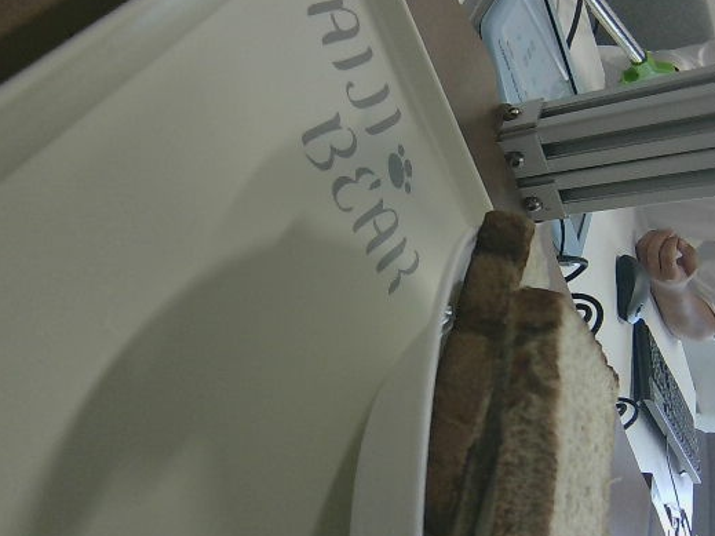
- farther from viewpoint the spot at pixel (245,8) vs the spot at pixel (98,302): spot at pixel (245,8)
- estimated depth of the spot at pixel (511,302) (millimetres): 181
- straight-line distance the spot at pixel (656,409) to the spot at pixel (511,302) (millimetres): 954
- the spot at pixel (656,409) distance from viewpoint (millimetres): 1006
